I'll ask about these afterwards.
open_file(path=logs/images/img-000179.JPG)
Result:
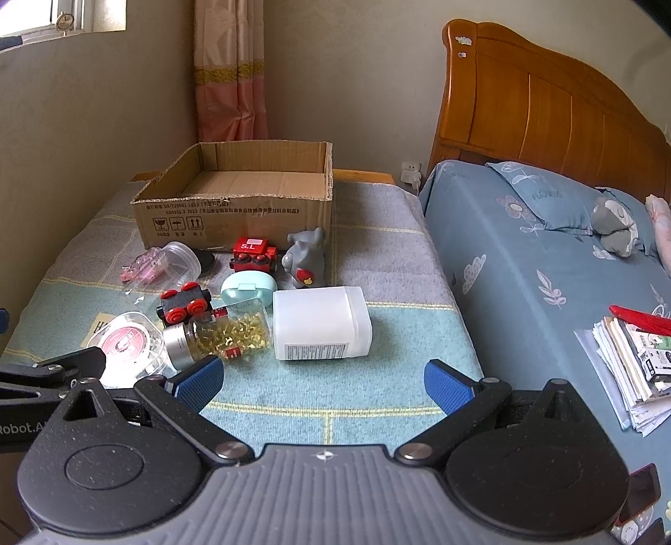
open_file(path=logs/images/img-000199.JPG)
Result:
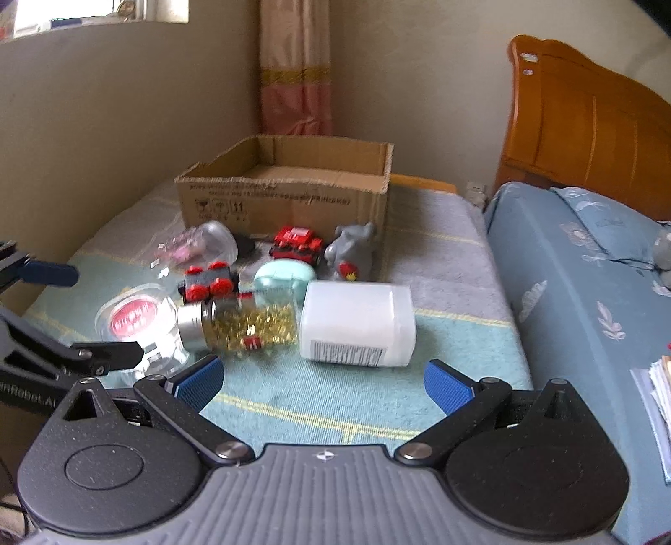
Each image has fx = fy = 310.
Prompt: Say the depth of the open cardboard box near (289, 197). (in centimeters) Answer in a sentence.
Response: It's about 32 cm away.

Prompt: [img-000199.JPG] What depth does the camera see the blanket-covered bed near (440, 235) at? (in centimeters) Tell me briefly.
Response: Looks like 40 cm.

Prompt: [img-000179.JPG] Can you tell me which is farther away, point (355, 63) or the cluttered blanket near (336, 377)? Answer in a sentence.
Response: Point (355, 63) is farther.

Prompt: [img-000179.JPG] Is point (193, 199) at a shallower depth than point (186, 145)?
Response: yes

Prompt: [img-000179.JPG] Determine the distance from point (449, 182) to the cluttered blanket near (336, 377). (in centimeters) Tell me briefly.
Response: Straight line: 92 cm.

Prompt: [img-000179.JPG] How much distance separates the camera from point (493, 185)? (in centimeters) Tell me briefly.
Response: Maybe 93 cm.

